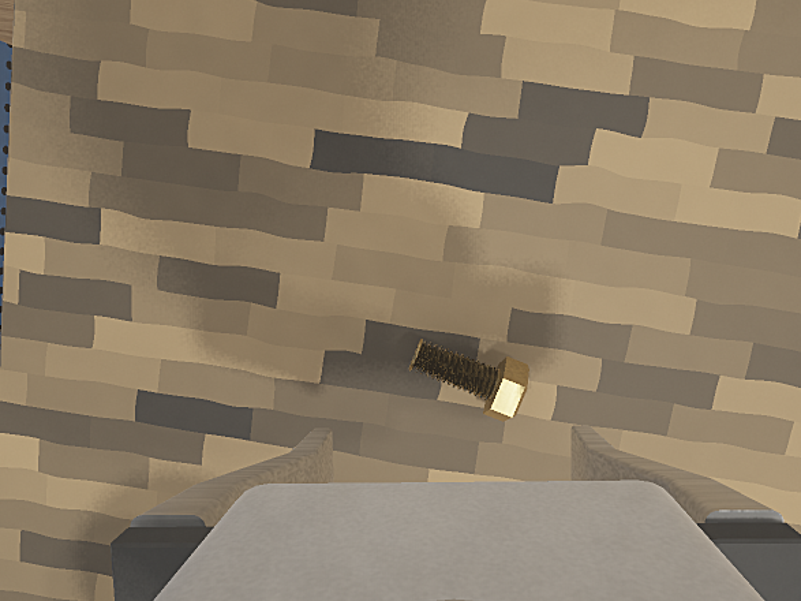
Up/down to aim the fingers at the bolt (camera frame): Up
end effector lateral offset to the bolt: Right 8mm
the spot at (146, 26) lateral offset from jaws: Left 102mm
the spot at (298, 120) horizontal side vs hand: Left
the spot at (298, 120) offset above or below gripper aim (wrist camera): Up 99mm
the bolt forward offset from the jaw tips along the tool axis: 35mm
